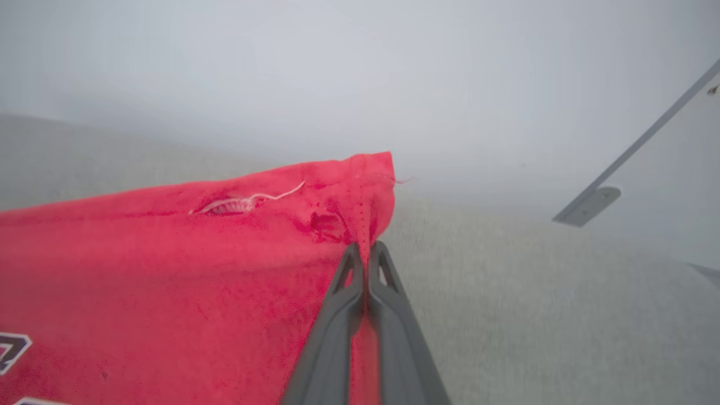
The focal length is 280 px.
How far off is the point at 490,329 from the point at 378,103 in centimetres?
30.8

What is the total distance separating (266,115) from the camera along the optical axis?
45.8 cm

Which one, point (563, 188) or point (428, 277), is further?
point (563, 188)

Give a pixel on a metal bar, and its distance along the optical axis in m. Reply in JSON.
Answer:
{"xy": [631, 150], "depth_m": 0.360}

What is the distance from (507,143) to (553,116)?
6.6cm

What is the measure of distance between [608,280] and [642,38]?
0.790ft

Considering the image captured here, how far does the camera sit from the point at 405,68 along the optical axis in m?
0.345

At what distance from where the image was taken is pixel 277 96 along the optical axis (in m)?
0.423

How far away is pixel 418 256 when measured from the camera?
250 millimetres

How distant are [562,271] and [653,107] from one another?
0.244m

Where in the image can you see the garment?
[169,253]

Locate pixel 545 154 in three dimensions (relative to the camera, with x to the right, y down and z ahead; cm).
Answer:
(27.1, -6.9, 40.1)

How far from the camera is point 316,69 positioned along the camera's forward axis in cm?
37.2

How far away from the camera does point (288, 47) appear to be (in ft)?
1.166

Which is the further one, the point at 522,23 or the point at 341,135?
the point at 341,135

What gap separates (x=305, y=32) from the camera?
1.099 feet

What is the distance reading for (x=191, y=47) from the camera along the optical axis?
38.4 centimetres

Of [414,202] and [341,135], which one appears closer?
[414,202]

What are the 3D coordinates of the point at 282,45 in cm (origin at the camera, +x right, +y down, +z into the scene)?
(-9.8, -20.1, 35.5)
